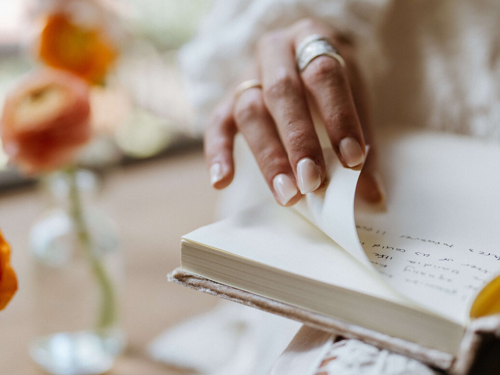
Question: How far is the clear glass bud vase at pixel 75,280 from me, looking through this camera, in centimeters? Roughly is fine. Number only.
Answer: 60

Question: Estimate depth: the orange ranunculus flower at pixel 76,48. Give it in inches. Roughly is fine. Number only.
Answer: 23

